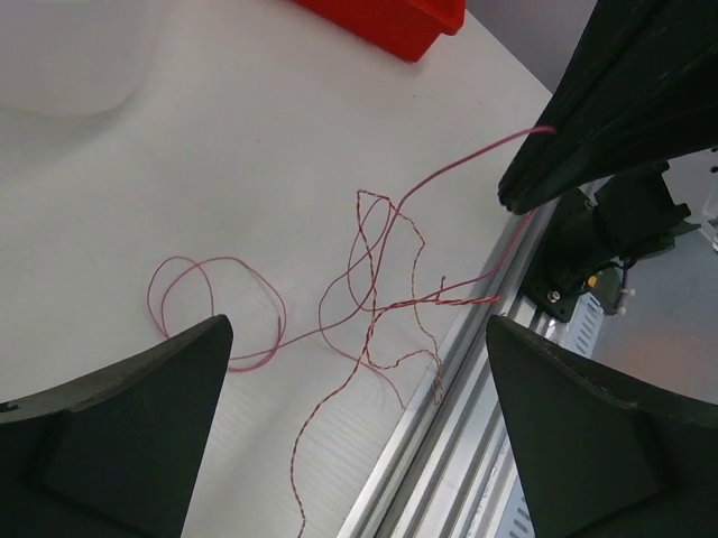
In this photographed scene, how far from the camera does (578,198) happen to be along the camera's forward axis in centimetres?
58.1

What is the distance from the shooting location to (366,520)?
1.132 ft

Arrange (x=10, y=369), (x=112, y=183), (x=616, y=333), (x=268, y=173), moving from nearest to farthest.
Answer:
(x=10, y=369) → (x=112, y=183) → (x=268, y=173) → (x=616, y=333)

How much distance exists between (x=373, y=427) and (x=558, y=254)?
31.0 centimetres

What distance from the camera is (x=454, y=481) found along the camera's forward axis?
387mm

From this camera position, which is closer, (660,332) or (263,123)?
(263,123)

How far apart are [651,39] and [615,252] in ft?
1.33

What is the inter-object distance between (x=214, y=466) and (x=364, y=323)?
6.58 inches

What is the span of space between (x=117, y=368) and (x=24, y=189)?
0.30 m

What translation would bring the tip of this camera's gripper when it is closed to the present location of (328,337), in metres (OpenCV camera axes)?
(-0.027, 0.036, 0.232)

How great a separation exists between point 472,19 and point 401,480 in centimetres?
61.9

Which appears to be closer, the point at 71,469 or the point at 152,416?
the point at 71,469

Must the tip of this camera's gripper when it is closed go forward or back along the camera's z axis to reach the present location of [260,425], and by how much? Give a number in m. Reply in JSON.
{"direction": "forward", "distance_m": 0.185}

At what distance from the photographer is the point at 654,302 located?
59.6 centimetres

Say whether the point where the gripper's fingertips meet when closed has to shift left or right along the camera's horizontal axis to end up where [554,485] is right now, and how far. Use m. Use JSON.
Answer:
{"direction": "right", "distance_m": 0.045}

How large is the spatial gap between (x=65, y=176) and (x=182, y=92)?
129 millimetres

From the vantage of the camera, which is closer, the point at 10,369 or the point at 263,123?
the point at 10,369

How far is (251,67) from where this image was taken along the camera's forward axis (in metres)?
0.44

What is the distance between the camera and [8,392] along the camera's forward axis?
0.28 m

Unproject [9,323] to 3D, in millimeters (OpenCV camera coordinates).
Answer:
(-234, 31, 289)

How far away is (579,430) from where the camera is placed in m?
0.09

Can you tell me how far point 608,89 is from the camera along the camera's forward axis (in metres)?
0.13

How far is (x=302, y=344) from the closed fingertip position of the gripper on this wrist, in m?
0.23

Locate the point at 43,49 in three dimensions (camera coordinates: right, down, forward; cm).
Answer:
(-25.6, -18.2, 35.1)

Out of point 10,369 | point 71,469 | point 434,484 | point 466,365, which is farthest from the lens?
point 466,365

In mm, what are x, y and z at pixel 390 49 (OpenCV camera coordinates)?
(35, -272, 525)

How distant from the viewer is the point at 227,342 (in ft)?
0.48
